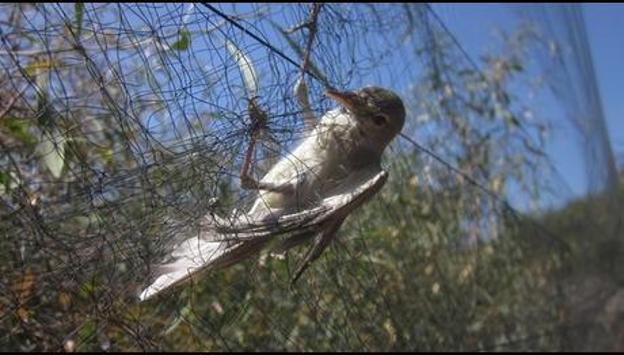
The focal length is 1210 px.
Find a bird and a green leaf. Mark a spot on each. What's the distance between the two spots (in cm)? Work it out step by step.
Bird: pixel (300, 189), depth ~ 47.8 cm
Green leaf: pixel (244, 69), depth ~ 44.4 cm
Offset in the image plane ~ 4.8 cm
Depth offset = 47.8 - 44.4 = 3.4 cm
Distance = sqrt(offset in the image plane**2 + depth offset**2) = sqrt(4.8**2 + 3.4**2) = 5.9 cm
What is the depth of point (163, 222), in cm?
44.4
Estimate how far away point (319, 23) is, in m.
0.493
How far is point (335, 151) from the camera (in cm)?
49.9
